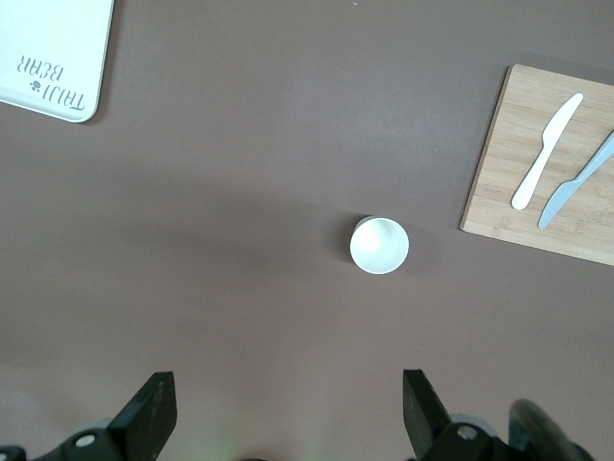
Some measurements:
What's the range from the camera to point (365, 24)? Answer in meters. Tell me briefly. In this image, the depth of point (365, 24) is roughly 0.533 metres.
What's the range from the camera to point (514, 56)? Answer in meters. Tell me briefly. In this image, the depth of point (514, 56) is roughly 0.530 metres.
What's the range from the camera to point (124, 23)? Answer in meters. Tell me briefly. In this image, the depth of point (124, 23) is roughly 0.550 metres.
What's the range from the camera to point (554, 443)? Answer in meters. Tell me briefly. In this image, the depth of point (554, 443) is roughly 0.094 metres.
